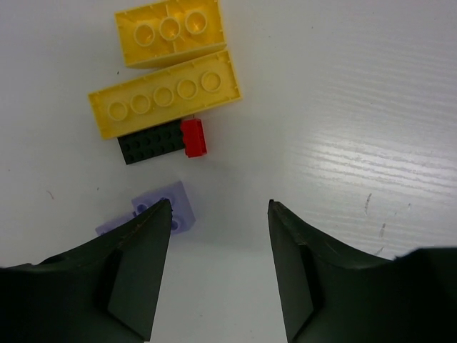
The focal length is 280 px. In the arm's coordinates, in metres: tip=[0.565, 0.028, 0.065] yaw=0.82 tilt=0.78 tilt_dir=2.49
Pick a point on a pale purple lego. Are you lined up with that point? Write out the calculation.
Pale purple lego: pixel (173, 192)
Spot straight below the gripper: (228, 191)
Gap right in the picture ~ -0.035 m
Gap up in the picture ~ 0.002 m
Picture right, in the arm's axes = (cos(yaw), sin(yaw)) = (cos(0.82), sin(0.82)) = (0.682, 0.731)
Picture up, in the arm's axes = (-sin(yaw), cos(yaw)) = (-0.731, 0.682)
Move = gap right * picture right + gap up * picture up = -0.035 * (0.682, 0.731) + 0.002 * (-0.731, 0.682) = (-0.025, -0.024) m
Target = tip + move = (0.565, 0.028) + (-0.025, -0.024) = (0.540, 0.004) m
Length of the move = sqrt((-0.025)**2 + (-0.024)**2) = 0.035 m
Lined up (within 0.02 m)? 0.035 >= 0.02, so no
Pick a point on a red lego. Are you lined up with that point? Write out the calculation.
Red lego: pixel (191, 128)
Spot straight below the gripper: (228, 191)
Gap right in the picture ~ -0.022 m
Gap up in the picture ~ 0.044 m
Picture right, in the arm's axes = (cos(yaw), sin(yaw)) = (cos(0.82), sin(0.82)) = (0.682, 0.731)
Picture up, in the arm's axes = (-sin(yaw), cos(yaw)) = (-0.731, 0.682)
Move = gap right * picture right + gap up * picture up = -0.022 * (0.682, 0.731) + 0.044 * (-0.731, 0.682) = (-0.047, 0.014) m
Target = tip + move = (0.565, 0.028) + (-0.047, 0.014) = (0.518, 0.042) m
Length of the move = sqrt((-0.047)**2 + 0.014**2) = 0.049 m
Lined up (within 0.02 m)? 0.049 >= 0.02, so no
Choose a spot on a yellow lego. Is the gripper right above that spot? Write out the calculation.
Yellow lego: pixel (166, 33)
Spot straight below the gripper: (228, 191)
Gap right in the picture ~ -0.033 m
Gap up in the picture ~ 0.099 m
Picture right, in the arm's axes = (cos(yaw), sin(yaw)) = (cos(0.82), sin(0.82)) = (0.682, 0.731)
Picture up, in the arm's axes = (-sin(yaw), cos(yaw)) = (-0.731, 0.682)
Move = gap right * picture right + gap up * picture up = -0.033 * (0.682, 0.731) + 0.099 * (-0.731, 0.682) = (-0.095, 0.043) m
Target = tip + move = (0.565, 0.028) + (-0.095, 0.043) = (0.470, 0.071) m
Length of the move = sqrt((-0.095)**2 + 0.043**2) = 0.104 m
Lined up (within 0.02 m)? 0.104 >= 0.02, so no
